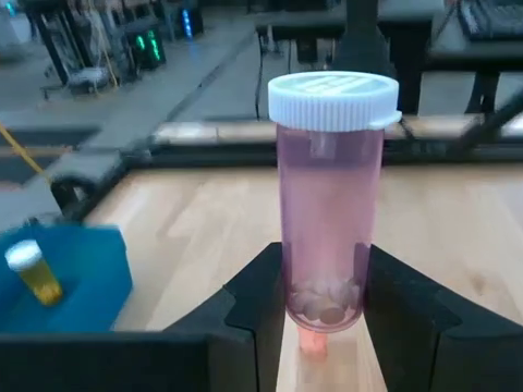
- Would shifting the small bottle at (28, 265) a little to the right in the picture bring it closer to the slim pink-tinted bottle at (333, 112) there?
[A] yes [B] no
- [A]
- A person stands opposite the camera, facing it. Is 'reach left from the small bottle at (28, 265)' the right advice for getting the slim pink-tinted bottle at (333, 112)?
[A] yes [B] no
- [A]
- In a nearest-first ordering of the slim pink-tinted bottle at (333, 112) and the small bottle at (28, 265) by distance from the camera, would placing the small bottle at (28, 265) second be correct or wrong?
[A] correct [B] wrong
- [A]
